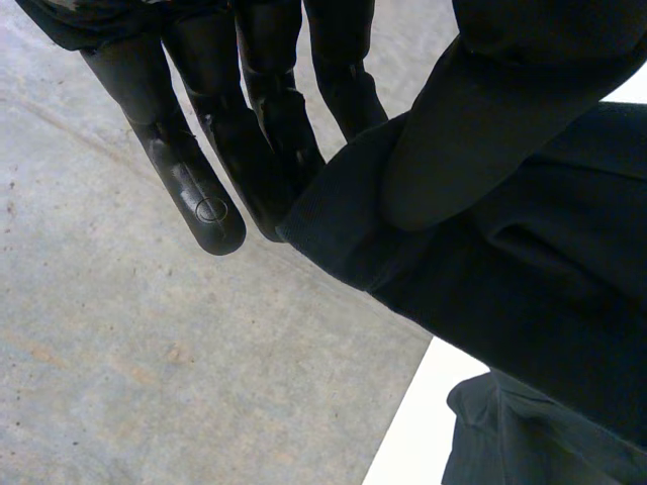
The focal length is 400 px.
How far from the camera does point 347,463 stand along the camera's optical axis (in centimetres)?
71.3

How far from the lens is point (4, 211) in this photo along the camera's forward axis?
0.665 meters

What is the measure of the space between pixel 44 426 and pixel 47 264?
0.265 meters

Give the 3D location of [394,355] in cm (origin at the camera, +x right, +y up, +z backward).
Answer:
(13.4, -20.8, -75.5)

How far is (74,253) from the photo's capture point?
0.676 metres

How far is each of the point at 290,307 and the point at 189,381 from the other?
0.215m

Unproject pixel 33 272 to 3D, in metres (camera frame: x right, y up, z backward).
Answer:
(-0.489, -0.045, -0.661)

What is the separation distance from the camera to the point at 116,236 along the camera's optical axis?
2.269ft

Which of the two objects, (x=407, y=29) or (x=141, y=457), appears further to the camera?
(x=407, y=29)

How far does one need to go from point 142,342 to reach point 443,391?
0.516m

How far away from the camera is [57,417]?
641mm

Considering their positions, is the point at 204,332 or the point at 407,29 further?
the point at 407,29

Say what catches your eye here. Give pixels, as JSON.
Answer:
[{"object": "shorts", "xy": [525, 263]}]

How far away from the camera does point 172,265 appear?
2.305ft

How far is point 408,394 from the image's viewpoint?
2.419ft

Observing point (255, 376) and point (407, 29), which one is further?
point (407, 29)

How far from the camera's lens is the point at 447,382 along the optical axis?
65.7 cm

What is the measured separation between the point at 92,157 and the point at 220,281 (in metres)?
0.317
